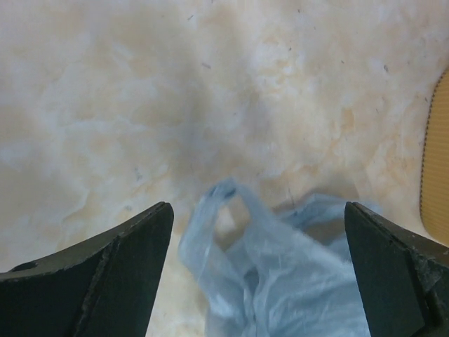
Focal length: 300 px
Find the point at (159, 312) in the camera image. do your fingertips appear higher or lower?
higher
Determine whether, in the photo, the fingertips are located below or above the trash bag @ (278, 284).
above
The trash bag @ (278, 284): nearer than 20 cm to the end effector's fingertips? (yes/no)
yes
